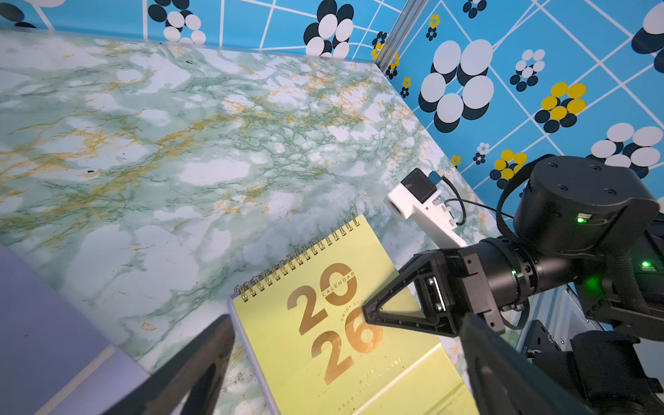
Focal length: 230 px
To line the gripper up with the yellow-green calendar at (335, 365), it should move 1 cm to the left and 13 cm down.
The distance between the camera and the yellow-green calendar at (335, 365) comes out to 21 cm.
